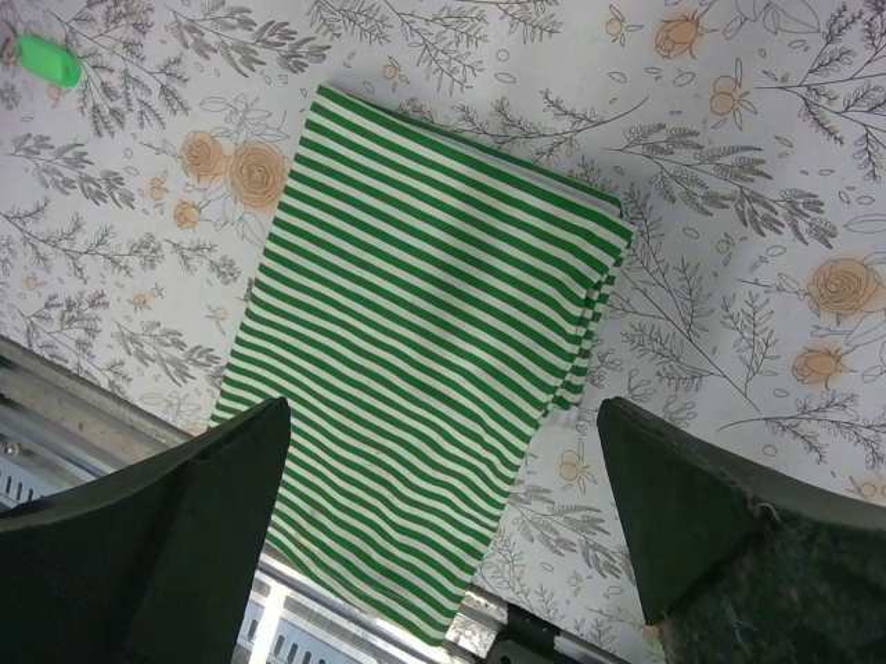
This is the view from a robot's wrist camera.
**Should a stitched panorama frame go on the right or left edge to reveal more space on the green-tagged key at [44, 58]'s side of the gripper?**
left

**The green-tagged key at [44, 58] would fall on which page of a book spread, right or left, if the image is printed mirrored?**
right

